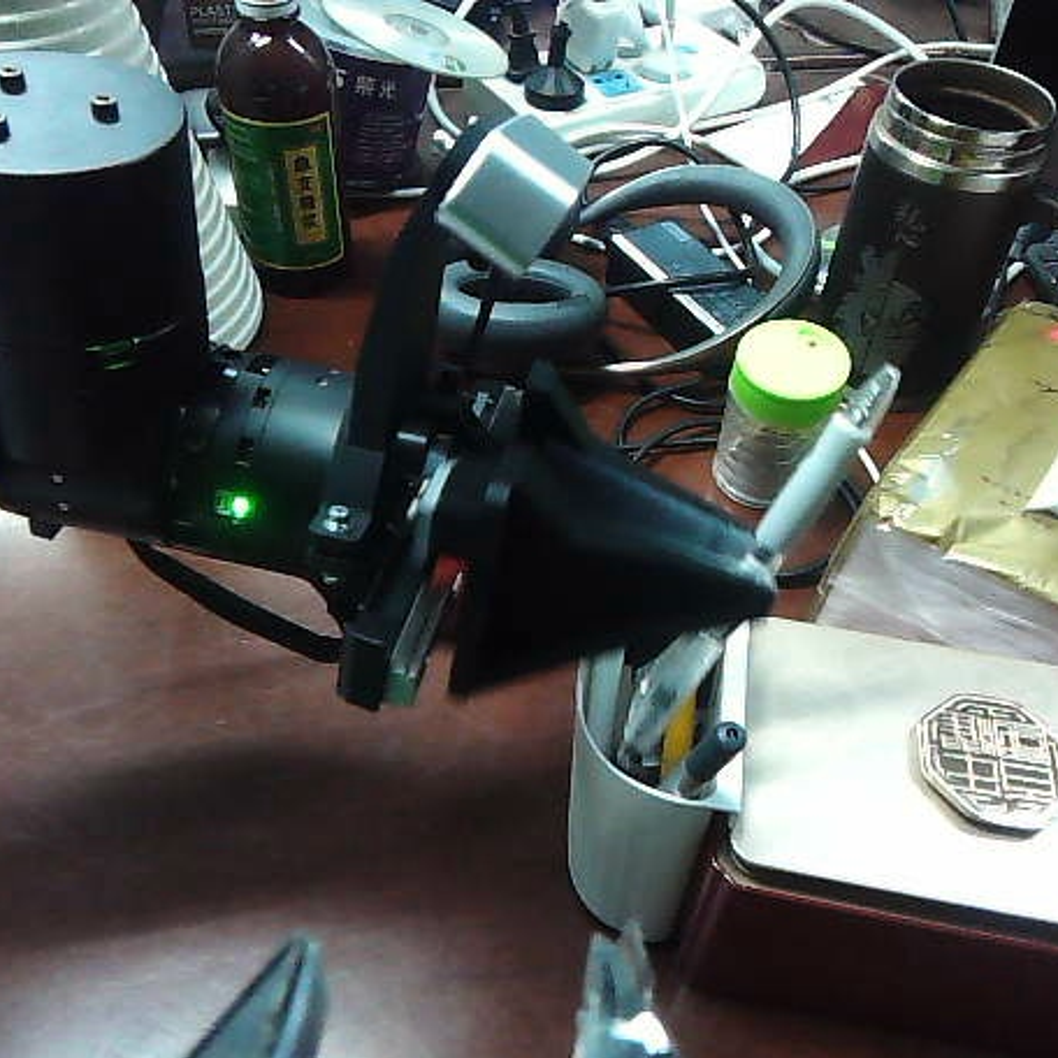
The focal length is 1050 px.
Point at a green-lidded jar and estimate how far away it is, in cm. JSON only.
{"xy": [792, 365], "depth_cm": 46.6}
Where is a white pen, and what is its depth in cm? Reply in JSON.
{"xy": [687, 660], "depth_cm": 30.1}
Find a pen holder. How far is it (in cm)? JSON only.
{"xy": [636, 834], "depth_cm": 32.0}
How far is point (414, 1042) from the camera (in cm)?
34.5
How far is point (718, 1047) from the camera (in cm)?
34.9
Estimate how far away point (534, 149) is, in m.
0.221
